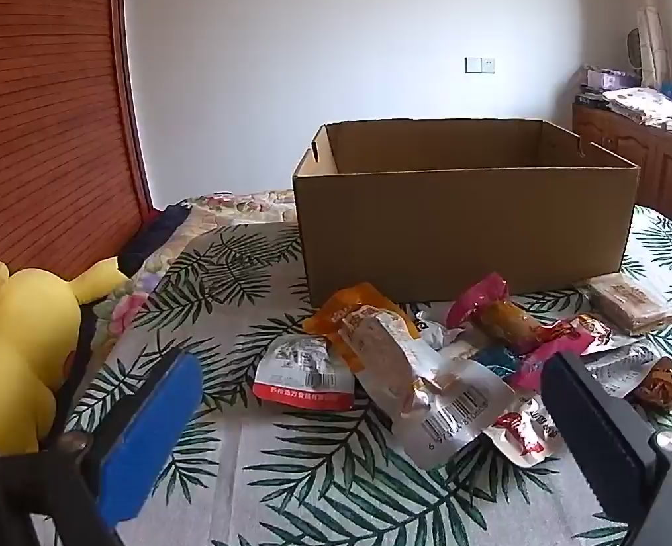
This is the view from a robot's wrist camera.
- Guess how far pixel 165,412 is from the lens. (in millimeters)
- ~89 millimeters
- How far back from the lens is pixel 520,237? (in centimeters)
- ~31.6 centimeters
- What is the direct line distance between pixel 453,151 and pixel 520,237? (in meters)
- ~0.228 meters
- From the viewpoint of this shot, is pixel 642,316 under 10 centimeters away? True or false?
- false
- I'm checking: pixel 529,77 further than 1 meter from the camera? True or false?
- true
